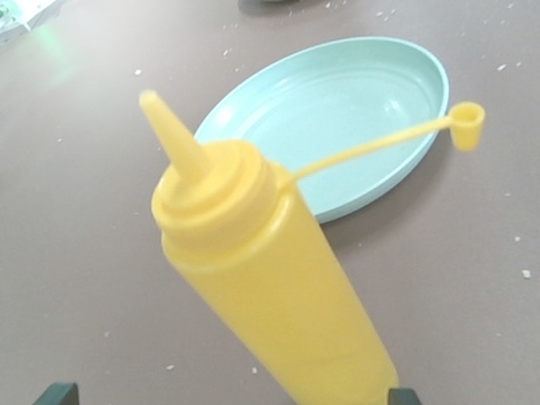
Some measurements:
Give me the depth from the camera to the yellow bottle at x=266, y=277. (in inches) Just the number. 6
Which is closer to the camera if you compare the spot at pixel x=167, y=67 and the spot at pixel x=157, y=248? spot at pixel x=157, y=248
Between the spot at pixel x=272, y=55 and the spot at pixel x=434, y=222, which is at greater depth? spot at pixel x=272, y=55
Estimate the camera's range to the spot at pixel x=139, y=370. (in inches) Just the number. 13
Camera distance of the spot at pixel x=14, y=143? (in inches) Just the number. 25
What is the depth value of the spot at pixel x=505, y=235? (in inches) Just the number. 11
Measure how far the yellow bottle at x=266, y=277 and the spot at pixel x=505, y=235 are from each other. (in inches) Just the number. 7
